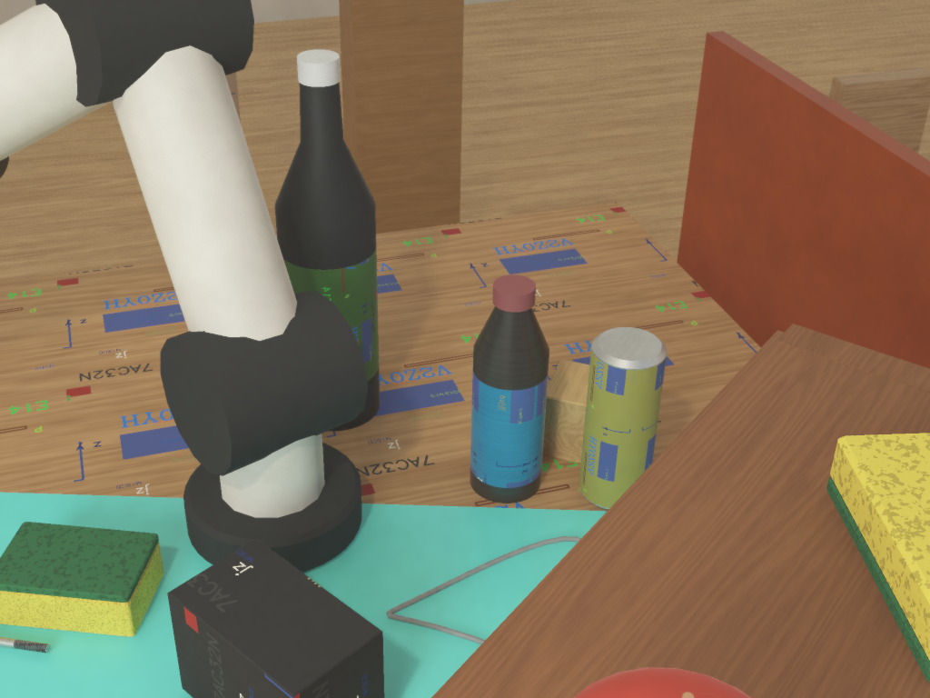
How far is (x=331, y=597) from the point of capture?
0.701 metres

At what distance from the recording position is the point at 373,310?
37.22 inches

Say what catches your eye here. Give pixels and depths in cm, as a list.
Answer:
- can (620, 412): 84.6 cm

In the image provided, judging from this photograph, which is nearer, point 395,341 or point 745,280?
point 395,341

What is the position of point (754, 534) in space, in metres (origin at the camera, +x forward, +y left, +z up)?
(0.425, -0.103, -0.066)

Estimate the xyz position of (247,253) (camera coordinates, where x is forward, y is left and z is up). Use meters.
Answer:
(0.770, 0.140, 0.062)

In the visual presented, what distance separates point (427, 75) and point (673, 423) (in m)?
1.469

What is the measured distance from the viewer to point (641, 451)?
2.849 feet

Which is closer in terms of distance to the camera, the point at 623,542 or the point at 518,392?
the point at 623,542

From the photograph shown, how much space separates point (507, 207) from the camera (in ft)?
9.749

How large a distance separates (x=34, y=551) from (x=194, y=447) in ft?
0.406

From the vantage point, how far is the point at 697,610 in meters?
0.393

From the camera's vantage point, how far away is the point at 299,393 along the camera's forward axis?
777 mm

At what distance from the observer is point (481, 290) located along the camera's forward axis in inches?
46.39

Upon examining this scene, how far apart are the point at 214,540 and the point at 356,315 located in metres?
0.210

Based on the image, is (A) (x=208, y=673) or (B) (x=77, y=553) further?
(B) (x=77, y=553)

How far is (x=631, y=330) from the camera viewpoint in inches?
33.90

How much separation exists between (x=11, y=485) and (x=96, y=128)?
8.627 ft
